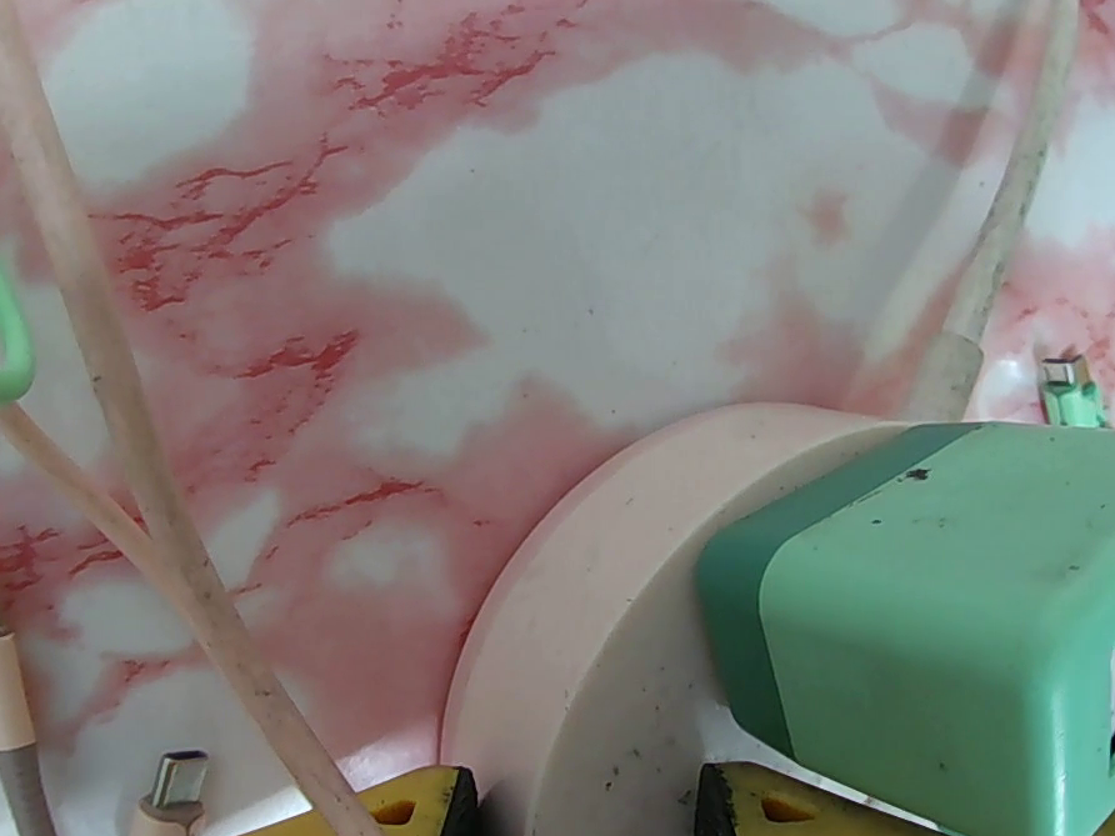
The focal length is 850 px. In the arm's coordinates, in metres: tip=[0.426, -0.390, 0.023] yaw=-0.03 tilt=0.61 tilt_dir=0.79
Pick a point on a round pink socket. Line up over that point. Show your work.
Round pink socket: at (581, 640)
Spot straight below the gripper: (536, 772)
Error right in the image ≈ 0.002 m
Error up in the image ≈ 0.019 m
Image right, in the arm's axes = (cos(yaw), sin(yaw)) = (cos(-0.03), sin(-0.03)) = (1.000, -0.030)
Image up, in the arm's axes = (-sin(yaw), cos(yaw)) = (0.030, 1.000)
Move = error right * image right + error up * image up = 0.002 * (1.000, -0.030) + 0.019 * (0.030, 1.000) = (0.003, 0.019) m
Target = tip + move = (0.426, -0.390) + (0.003, 0.019) = (0.429, -0.371) m
Length of the move = sqrt(0.003^2 + 0.019^2) = 0.019 m
Lined up before moving (within 0.02 m)? 0.019 < 0.02, so yes
